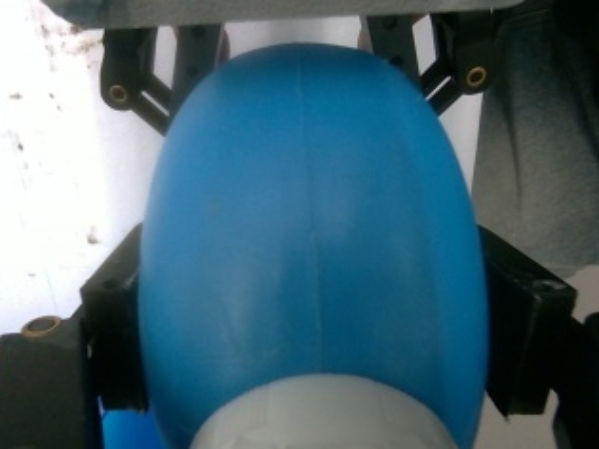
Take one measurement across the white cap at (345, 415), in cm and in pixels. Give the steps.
Actual size ≈ 3.2 cm
Edge pixels: (212, 415), (434, 415)
Size in pixels = 434 - 212 = 222 px
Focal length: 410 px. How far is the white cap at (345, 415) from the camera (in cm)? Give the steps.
Distance from the camera = focal length × actual size / size in pixels = 410 × 3.2 / 222 = 5.9 cm
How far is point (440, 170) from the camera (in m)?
0.07
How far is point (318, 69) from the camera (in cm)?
7.9
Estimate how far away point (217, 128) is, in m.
0.07
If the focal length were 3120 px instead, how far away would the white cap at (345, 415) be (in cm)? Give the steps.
Distance from the camera = focal length × actual size / size in pixels = 3120 × 3.2 / 222 = 45.0 cm
